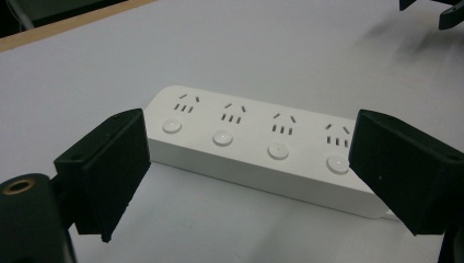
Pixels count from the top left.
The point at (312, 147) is 3.0 centimetres above the work surface.
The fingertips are 8.5 centimetres off the work surface.
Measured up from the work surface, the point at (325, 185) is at 2.5 centimetres.
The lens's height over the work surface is 16.7 centimetres.
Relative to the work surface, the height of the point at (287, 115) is 3.1 centimetres.
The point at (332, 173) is 3.0 centimetres above the work surface.
